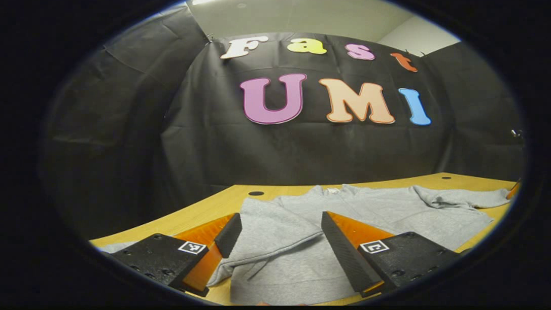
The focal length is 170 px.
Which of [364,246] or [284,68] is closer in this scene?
[364,246]

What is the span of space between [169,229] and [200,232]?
0.248 metres

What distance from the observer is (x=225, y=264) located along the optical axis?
14.5 centimetres

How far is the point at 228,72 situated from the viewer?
691 millimetres

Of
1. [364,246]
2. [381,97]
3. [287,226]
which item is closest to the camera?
[364,246]

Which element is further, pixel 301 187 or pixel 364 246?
pixel 301 187

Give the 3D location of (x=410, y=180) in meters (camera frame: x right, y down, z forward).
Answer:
(0.593, 0.129, 0.524)

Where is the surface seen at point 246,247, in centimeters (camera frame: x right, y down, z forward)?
(-4.2, 14.5, 18.7)

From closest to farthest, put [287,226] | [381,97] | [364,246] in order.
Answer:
[364,246]
[287,226]
[381,97]

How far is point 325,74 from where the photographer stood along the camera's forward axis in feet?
2.155

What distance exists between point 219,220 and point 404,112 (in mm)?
897

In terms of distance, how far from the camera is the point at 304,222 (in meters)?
0.255

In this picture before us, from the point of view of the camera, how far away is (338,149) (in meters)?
0.633

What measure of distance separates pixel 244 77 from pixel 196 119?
12.70 inches

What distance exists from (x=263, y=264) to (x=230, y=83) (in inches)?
30.81

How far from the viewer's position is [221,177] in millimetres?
685

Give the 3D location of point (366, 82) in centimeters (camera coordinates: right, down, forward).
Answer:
(44.0, -40.4, 63.3)

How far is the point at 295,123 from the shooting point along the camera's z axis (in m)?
0.650

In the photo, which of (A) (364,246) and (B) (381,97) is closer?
(A) (364,246)

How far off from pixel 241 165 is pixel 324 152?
0.354m

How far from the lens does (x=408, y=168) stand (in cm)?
58.1

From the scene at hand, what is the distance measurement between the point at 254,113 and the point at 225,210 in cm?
46.3

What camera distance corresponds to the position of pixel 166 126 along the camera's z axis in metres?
0.673
